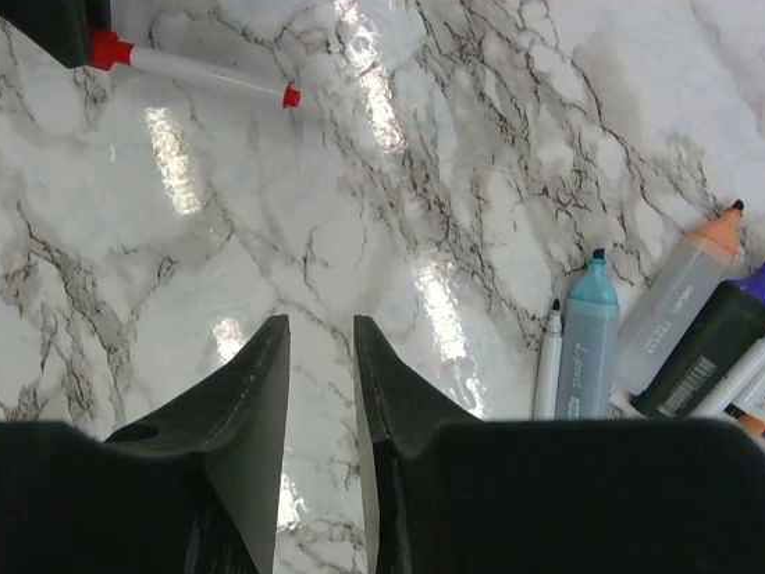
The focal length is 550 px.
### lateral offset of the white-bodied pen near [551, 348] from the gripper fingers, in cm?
right by 10.6 centimeters

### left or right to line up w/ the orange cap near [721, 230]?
right

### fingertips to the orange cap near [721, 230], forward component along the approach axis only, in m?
0.088 meters

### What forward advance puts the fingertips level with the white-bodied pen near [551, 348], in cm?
5.2 centimeters

